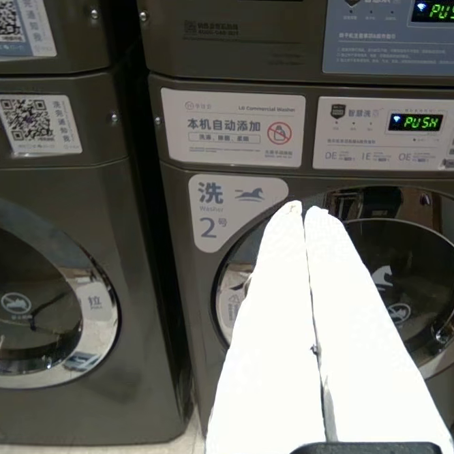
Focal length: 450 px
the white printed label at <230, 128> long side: 188 millimeters.
